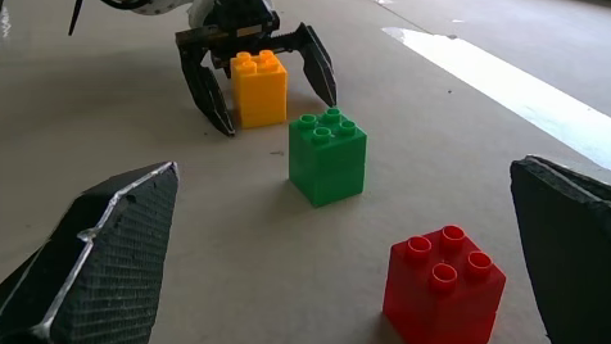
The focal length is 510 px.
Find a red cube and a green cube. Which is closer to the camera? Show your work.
Red cube: pixel (442, 293), depth ≈ 17.8 cm
Green cube: pixel (329, 155), depth ≈ 26.4 cm
Compare the depths: 17.8 < 26.4
Answer: red cube
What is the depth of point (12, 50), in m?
0.46
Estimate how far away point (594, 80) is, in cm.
41.1
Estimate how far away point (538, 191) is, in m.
0.09
